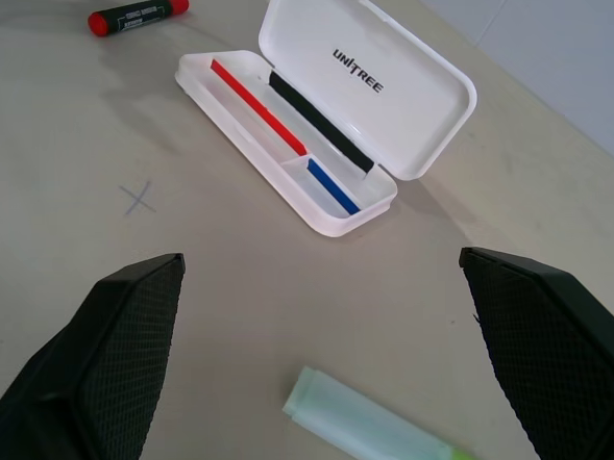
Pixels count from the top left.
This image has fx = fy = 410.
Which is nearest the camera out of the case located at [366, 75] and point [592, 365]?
point [592, 365]
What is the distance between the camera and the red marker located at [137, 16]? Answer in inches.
14.1 inches
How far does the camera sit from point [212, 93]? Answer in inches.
13.2 inches
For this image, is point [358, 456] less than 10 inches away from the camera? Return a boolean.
true
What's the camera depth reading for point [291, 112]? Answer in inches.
14.5 inches
